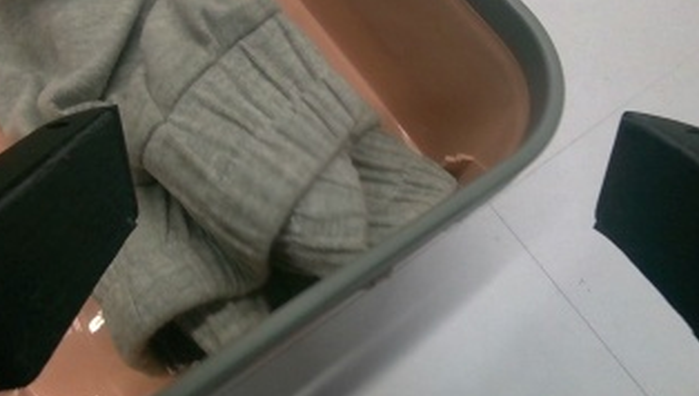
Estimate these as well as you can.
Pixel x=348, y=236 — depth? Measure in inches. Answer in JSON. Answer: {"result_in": 4.8}
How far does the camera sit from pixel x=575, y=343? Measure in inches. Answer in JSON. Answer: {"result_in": 7.7}
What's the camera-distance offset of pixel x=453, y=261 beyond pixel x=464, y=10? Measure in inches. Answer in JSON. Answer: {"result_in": 1.9}
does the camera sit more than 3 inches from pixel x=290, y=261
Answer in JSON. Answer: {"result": true}
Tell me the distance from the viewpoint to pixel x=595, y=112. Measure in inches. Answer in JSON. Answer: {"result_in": 9.4}
